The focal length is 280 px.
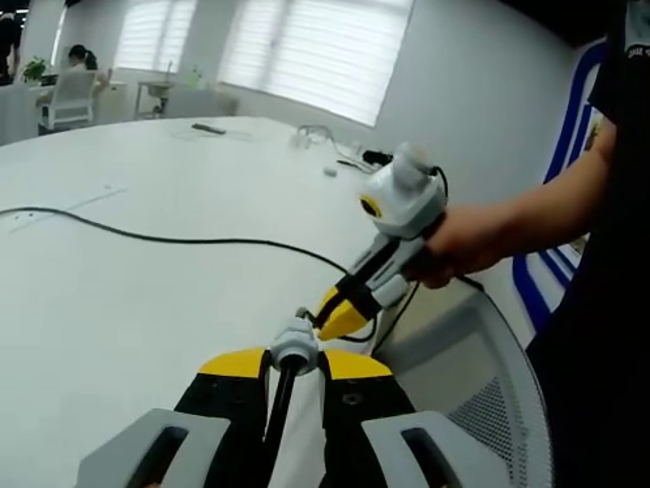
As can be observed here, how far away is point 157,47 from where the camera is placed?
249.4 centimetres

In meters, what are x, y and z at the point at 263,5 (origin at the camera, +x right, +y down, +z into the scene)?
(-0.564, -2.478, 2.023)

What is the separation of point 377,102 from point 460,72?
2.679 feet

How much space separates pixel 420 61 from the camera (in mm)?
1879

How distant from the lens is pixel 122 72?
2770mm

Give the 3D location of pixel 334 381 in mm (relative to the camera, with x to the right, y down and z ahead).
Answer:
(4, 46, 83)

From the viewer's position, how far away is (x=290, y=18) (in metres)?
2.033

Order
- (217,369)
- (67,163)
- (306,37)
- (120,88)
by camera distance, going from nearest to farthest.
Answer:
(217,369)
(67,163)
(306,37)
(120,88)

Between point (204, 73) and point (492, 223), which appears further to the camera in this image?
point (204, 73)

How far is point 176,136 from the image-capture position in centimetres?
92.9

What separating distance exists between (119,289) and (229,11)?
331.3 centimetres

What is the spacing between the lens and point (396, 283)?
0.810ft

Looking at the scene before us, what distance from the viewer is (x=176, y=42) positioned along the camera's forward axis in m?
2.411

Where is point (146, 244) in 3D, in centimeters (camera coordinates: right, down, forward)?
(-28.6, 0.5, 37.9)

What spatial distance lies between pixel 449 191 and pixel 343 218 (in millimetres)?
1872

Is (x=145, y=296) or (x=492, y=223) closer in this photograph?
(x=492, y=223)

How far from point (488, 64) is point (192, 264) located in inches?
102.01

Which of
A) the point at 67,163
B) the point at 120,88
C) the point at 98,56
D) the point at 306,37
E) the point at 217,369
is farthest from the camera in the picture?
the point at 98,56

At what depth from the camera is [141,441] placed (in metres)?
0.043

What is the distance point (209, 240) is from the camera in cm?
45.1

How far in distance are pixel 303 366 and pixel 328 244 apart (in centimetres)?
48.2

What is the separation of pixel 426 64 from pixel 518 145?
1063mm

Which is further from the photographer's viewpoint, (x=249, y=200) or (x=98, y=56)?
(x=98, y=56)
